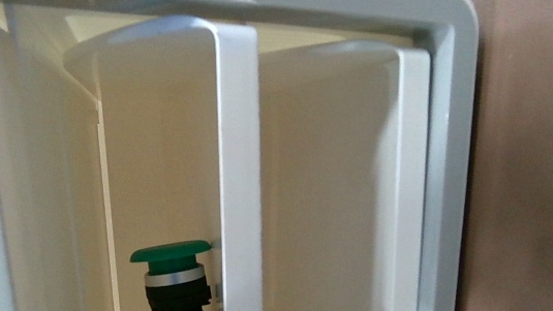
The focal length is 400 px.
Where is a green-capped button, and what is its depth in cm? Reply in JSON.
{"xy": [172, 257], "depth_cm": 19.0}
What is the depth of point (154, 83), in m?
0.239
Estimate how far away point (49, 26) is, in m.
0.125
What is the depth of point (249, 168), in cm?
11.7
